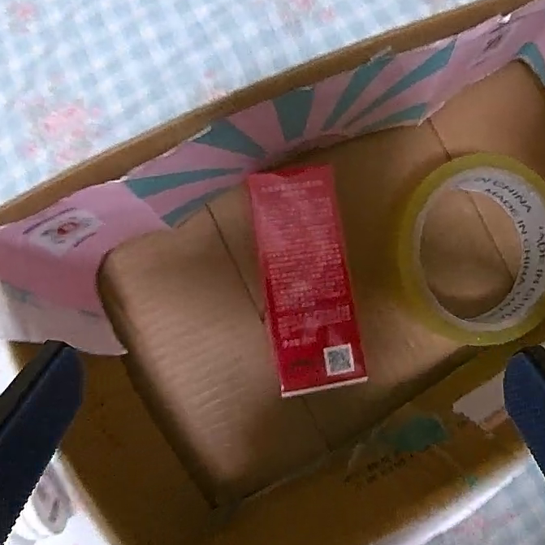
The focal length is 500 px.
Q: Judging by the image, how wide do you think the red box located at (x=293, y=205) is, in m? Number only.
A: 0.038
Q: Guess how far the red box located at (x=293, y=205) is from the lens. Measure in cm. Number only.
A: 22.7
